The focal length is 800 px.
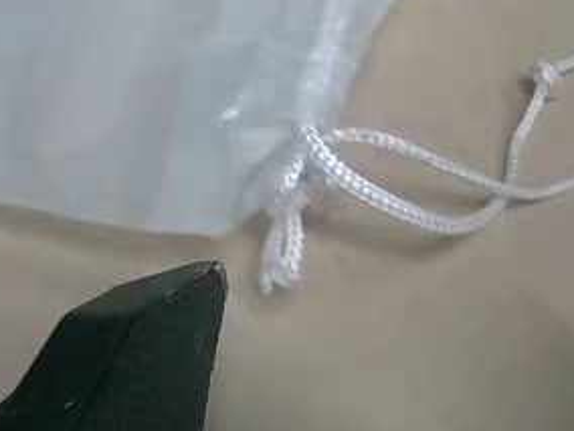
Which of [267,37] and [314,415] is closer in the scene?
[314,415]

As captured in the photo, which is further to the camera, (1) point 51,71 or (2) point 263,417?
(1) point 51,71

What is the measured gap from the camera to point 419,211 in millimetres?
141

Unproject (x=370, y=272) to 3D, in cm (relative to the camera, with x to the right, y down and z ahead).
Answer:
(1.4, 1.0, 13.6)

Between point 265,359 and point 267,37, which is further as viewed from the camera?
point 267,37

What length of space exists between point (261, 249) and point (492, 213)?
0.043 metres

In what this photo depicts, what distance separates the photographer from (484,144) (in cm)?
15.8

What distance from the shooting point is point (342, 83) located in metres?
0.167

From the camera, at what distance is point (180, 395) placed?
8.4 centimetres

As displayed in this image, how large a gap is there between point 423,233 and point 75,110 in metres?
0.068

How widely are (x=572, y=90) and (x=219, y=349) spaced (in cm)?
10.0

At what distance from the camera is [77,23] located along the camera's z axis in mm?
172

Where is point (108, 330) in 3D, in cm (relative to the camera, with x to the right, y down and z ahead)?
(-1.6, 1.1, 7.7)

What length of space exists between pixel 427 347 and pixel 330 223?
0.029 metres

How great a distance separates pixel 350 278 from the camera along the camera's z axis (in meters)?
0.135

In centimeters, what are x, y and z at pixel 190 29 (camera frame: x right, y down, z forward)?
(-1.9, -3.9, 17.3)

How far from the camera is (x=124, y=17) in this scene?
0.175m

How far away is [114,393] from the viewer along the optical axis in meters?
0.071

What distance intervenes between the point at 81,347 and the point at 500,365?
73 mm

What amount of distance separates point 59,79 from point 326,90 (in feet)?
0.166

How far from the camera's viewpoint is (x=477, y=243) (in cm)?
14.2
